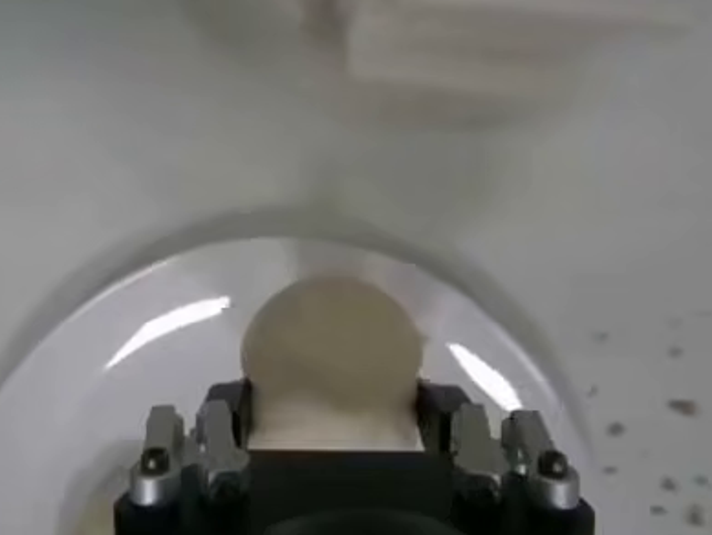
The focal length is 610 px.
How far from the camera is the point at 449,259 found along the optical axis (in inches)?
13.36

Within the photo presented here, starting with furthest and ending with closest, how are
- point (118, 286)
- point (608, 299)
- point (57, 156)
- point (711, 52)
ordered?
1. point (711, 52)
2. point (608, 299)
3. point (57, 156)
4. point (118, 286)

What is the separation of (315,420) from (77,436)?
14.3 centimetres

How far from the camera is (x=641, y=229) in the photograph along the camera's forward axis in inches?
14.16

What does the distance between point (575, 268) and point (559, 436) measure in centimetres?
9.3

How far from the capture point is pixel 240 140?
1.092ft

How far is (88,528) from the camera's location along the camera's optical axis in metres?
0.255

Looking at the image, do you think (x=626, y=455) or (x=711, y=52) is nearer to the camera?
(x=626, y=455)

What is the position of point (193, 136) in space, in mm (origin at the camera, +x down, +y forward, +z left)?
(-73, 329, 91)

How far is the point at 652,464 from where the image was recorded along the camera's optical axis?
1.110ft

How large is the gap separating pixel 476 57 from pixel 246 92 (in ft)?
0.531

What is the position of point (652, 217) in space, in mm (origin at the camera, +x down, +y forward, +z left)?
(-29, 362, -169)

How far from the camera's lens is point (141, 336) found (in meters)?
0.293

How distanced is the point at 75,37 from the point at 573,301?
31.6cm

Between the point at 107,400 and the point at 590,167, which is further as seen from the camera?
the point at 590,167

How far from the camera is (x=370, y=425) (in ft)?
0.706

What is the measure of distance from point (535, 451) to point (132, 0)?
1.043 ft

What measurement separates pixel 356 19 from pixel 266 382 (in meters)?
0.131

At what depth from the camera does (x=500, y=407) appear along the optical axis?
0.321 metres

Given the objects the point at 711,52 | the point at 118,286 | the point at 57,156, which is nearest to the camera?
the point at 118,286

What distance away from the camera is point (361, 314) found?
22.9 cm

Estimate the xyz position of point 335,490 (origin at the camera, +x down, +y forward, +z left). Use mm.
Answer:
(56, 153, 5)
